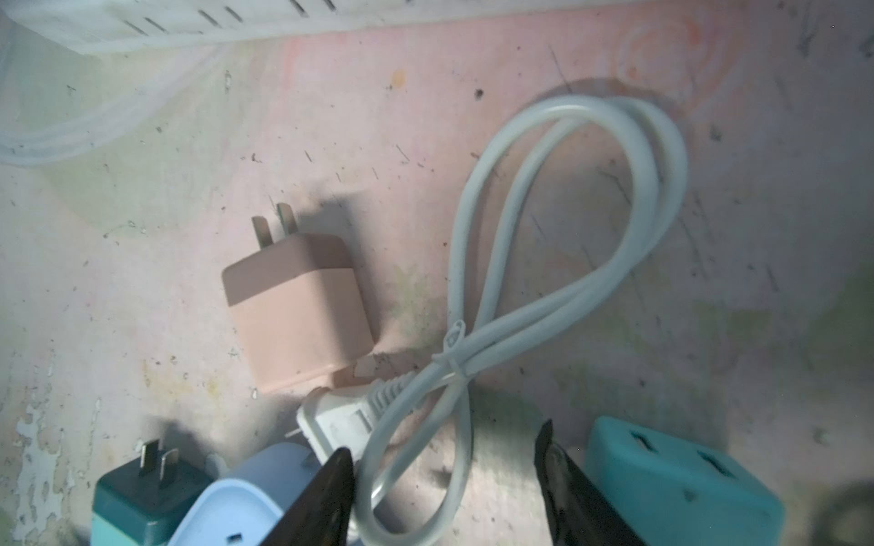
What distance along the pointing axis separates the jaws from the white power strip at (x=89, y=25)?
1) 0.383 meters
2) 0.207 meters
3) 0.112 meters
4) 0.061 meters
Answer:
3
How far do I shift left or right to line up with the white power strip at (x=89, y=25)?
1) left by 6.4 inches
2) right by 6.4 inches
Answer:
1
